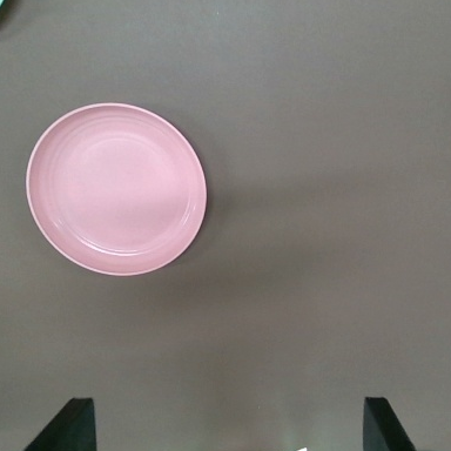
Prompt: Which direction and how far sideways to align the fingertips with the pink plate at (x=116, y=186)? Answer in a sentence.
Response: The lateral offset of the pink plate at (x=116, y=186) from the gripper fingertips is 15.7 centimetres left.

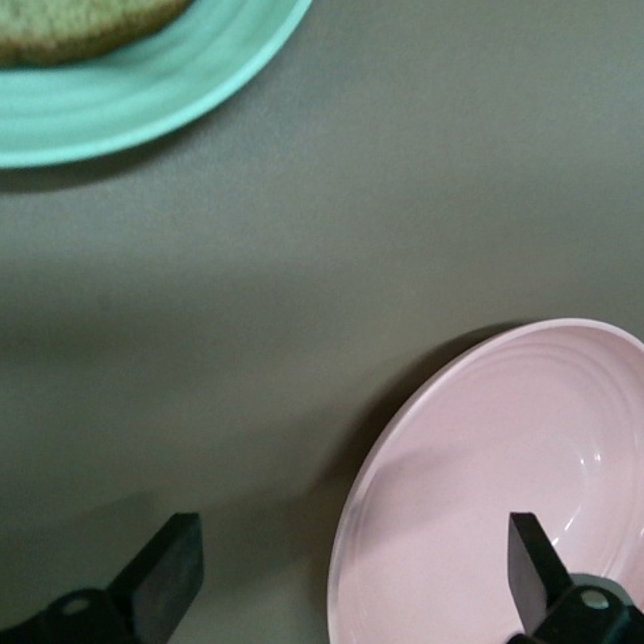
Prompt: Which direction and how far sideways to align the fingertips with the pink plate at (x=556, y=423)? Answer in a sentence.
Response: The lateral offset of the pink plate at (x=556, y=423) from the gripper fingertips is 9.0 centimetres right.

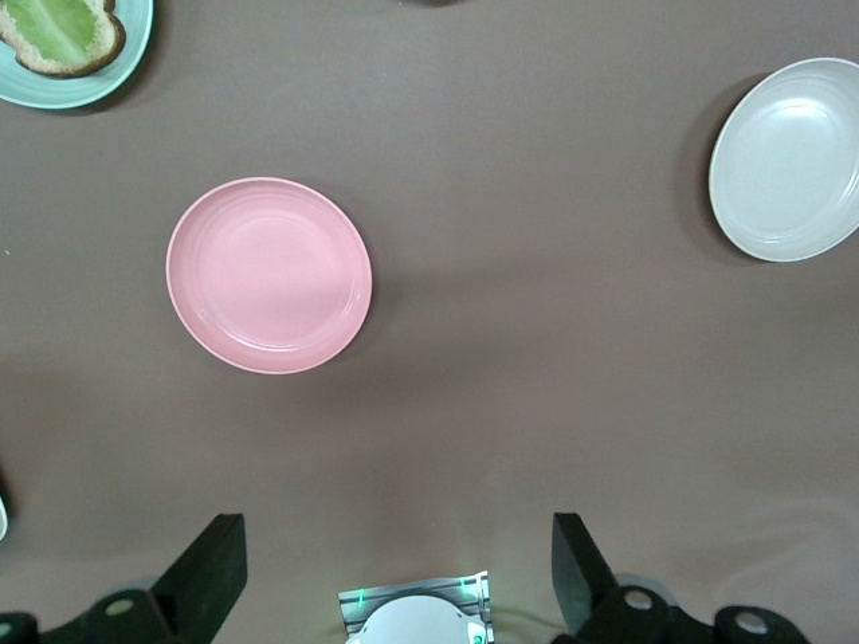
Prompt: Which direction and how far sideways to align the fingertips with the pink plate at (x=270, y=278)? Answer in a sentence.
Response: The lateral offset of the pink plate at (x=270, y=278) from the gripper fingertips is 15.8 centimetres left.

